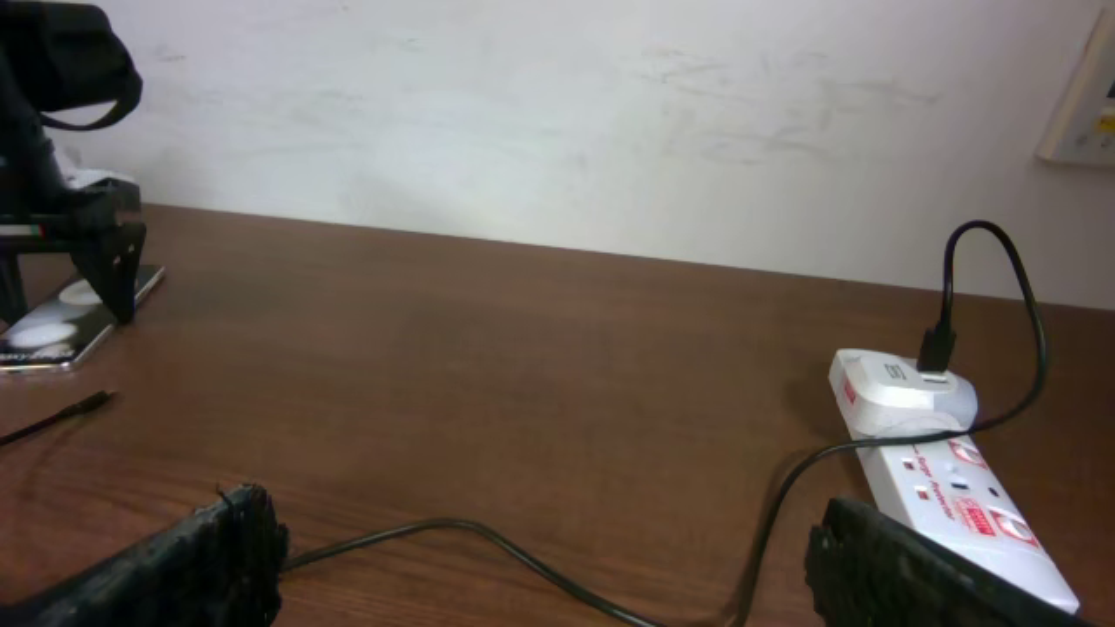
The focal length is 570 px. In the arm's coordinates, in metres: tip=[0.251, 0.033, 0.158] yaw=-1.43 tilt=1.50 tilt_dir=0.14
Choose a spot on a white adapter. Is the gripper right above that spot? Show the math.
White adapter: pixel (938, 490)
Spot straight below the gripper: below the picture
Offset right in the picture ≈ 0.210 m
Offset up in the picture ≈ 0.153 m
Picture right, in the arm's axes = (cos(yaw), sin(yaw)) = (cos(-1.43), sin(-1.43)) = (0.140, -0.990)
Picture up, in the arm's axes = (-sin(yaw), cos(yaw)) = (0.990, 0.140)
Move = offset right × picture right + offset up × picture up = 0.210 × (0.140, -0.990) + 0.153 × (0.990, 0.140) = (0.181, -0.186) m
Goal = tip + move = (0.251, 0.033) + (0.181, -0.186) = (0.432, -0.153) m
Distance to move = √(0.181² + (-0.186)²) = 0.260 m
Lined up (within 0.02 m)? 0.260 ≥ 0.02, so no
